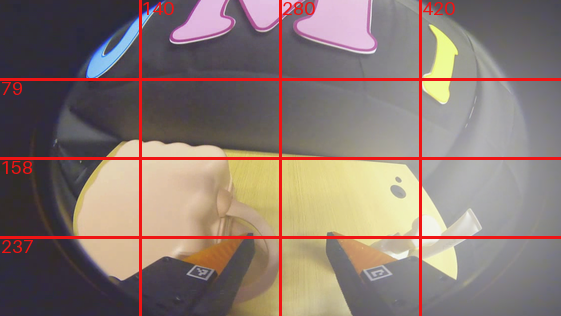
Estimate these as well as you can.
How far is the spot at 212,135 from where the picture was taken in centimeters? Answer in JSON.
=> {"value_cm": 34.2}
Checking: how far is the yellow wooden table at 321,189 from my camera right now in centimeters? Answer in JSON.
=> {"value_cm": 35.3}
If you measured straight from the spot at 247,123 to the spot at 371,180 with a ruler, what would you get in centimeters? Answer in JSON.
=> {"value_cm": 35.7}
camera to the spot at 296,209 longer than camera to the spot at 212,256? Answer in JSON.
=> {"value": true}
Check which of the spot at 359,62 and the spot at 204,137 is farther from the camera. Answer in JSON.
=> {"value": "spot at 204,137"}
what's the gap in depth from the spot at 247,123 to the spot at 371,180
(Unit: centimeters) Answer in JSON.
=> {"value_cm": 7.3}
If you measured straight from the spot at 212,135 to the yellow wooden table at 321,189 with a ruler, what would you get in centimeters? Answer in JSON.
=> {"value_cm": 28.6}
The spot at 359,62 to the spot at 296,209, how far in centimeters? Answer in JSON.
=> {"value_cm": 34.1}
